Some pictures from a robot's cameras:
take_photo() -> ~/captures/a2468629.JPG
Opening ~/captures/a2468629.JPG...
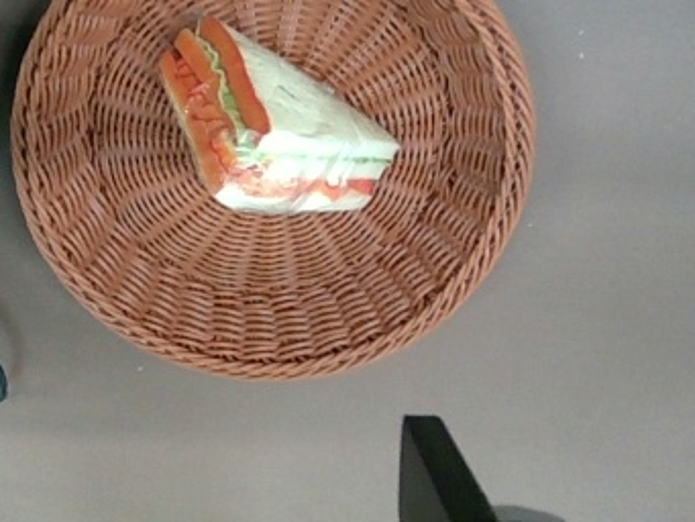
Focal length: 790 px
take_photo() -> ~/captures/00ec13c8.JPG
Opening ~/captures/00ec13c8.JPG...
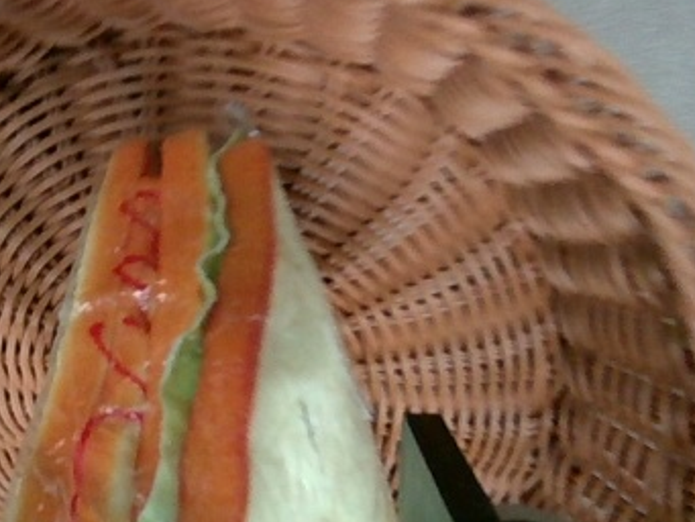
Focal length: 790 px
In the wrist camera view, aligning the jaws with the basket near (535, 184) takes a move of 3.6 inches to the right and 1.6 inches up.
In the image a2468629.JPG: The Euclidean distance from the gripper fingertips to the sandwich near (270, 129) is 8.1 inches.
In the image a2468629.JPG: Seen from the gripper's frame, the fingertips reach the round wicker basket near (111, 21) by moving 2.2 inches to the left, 3.5 inches up and 12.0 inches forward.
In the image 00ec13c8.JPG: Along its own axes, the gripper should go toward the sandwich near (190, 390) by 0.2 inches to the right and 0.5 inches up.
